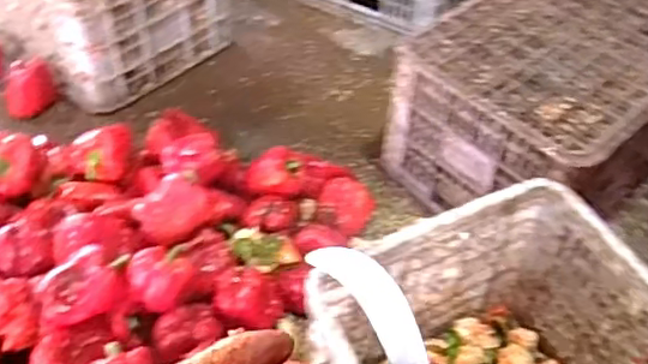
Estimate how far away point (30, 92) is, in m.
1.270
